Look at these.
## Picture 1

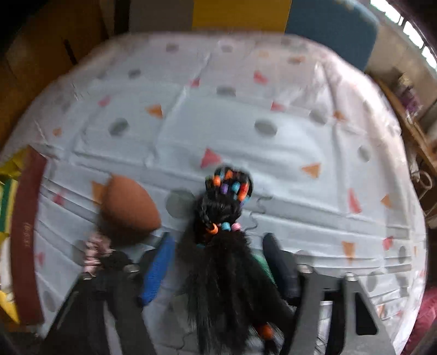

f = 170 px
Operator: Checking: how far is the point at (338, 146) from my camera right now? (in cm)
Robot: 19.3
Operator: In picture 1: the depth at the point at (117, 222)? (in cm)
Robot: 11.8
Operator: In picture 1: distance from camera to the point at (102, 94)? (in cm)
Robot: 22.9
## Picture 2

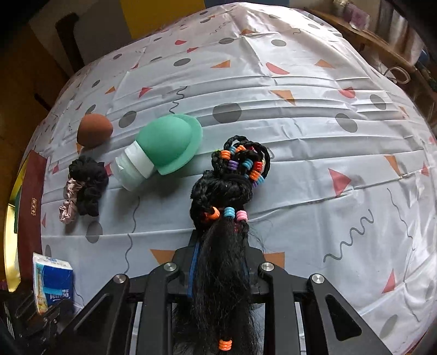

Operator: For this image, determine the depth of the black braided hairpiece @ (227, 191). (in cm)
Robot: 10.4
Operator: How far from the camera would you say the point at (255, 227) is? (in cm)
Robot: 12.5
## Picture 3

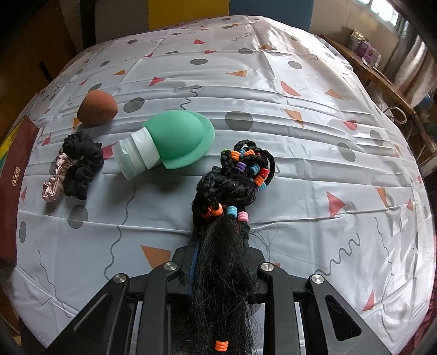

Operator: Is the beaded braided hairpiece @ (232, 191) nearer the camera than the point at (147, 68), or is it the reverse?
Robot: beaded braided hairpiece @ (232, 191)
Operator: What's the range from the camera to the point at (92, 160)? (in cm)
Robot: 13.0
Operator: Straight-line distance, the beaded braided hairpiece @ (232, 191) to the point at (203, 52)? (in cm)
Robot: 30.5
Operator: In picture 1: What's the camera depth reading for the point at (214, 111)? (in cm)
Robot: 20.8
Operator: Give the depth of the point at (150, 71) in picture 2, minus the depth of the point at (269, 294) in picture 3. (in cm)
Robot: 17.3
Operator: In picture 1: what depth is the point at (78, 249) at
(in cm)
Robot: 13.4
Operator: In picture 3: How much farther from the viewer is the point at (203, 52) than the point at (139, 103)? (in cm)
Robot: 6.2
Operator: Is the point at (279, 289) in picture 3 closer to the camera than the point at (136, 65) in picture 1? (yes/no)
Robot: Yes.
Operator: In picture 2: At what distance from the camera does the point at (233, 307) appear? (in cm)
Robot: 6.2
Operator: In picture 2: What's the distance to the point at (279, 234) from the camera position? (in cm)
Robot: 11.9
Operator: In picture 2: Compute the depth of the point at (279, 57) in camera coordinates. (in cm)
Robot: 18.8
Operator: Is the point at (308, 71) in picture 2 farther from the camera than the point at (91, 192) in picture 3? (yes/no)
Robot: Yes.
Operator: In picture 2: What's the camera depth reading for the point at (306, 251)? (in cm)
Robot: 11.1
